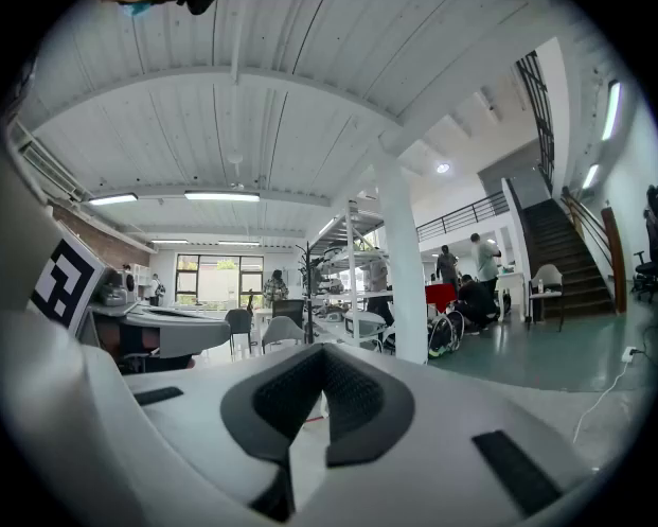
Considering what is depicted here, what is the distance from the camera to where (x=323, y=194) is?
105.60 inches

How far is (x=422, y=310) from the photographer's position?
131.7cm

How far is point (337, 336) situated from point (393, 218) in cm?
131.3

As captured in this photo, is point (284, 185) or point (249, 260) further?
point (249, 260)

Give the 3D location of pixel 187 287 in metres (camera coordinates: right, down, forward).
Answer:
(-4.513, 0.797, 4.047)

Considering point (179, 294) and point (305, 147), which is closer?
point (305, 147)

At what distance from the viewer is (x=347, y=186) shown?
2.230 meters

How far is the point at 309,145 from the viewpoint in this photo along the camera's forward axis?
1.631m

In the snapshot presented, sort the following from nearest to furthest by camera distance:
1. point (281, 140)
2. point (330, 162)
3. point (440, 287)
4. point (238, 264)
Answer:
1. point (281, 140)
2. point (330, 162)
3. point (440, 287)
4. point (238, 264)

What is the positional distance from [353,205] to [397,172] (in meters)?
0.677

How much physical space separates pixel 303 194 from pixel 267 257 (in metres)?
2.820

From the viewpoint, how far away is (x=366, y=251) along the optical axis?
1513mm

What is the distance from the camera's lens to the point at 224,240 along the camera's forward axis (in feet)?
12.649

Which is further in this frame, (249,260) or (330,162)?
(249,260)

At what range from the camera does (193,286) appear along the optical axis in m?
4.136

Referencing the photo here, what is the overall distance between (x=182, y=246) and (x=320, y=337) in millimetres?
5194

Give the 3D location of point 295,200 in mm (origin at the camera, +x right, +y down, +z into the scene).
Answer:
(-566, -1047, 2529)

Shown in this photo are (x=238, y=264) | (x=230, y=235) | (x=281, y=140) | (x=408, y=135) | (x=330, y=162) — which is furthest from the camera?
(x=238, y=264)

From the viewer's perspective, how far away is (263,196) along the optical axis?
7.659 feet

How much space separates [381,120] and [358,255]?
1.369 m

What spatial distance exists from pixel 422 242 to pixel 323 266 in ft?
19.665

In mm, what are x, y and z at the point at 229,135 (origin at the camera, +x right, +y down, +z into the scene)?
(-1084, -1402, 1280)

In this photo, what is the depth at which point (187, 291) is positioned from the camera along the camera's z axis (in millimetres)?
4037
